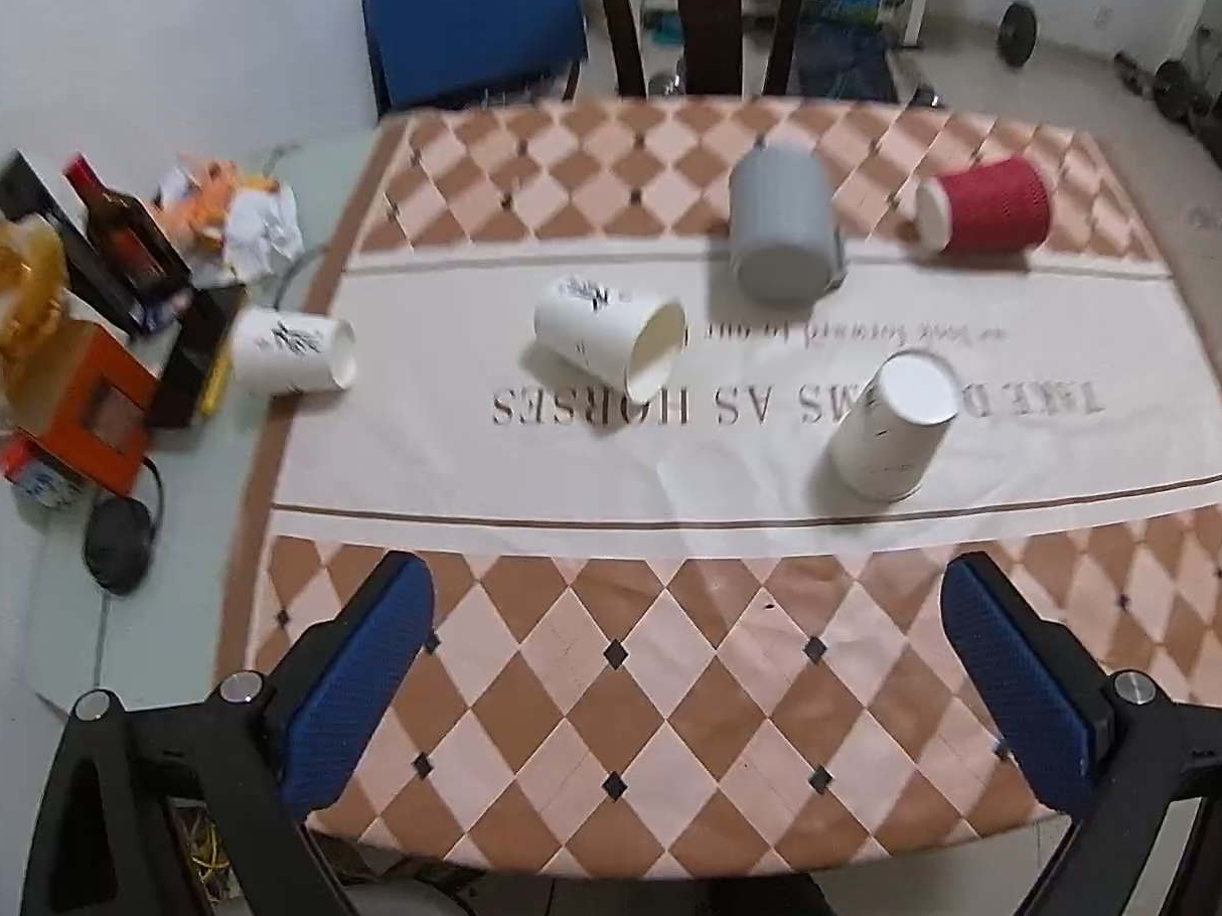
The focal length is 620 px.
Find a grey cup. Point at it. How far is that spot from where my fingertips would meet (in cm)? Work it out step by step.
Where the fingertips would meet: at (683, 535), depth ≈ 13.1 cm
Grey cup: at (788, 257), depth ≈ 42.3 cm
Ahead = object depth − fingertip depth = 42.3 − 13.1 = 29.2 cm
Right of the fingertips ≈ 7.3 cm
Down from the fingertips ≈ -11.7 cm
Total distance = √(ahead² + right² + down²) = √(29.2² + 7.3² + (-11.7)²) = 32.3 cm
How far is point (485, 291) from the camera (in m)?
0.485
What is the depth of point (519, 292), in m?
0.485
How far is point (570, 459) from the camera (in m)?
0.409
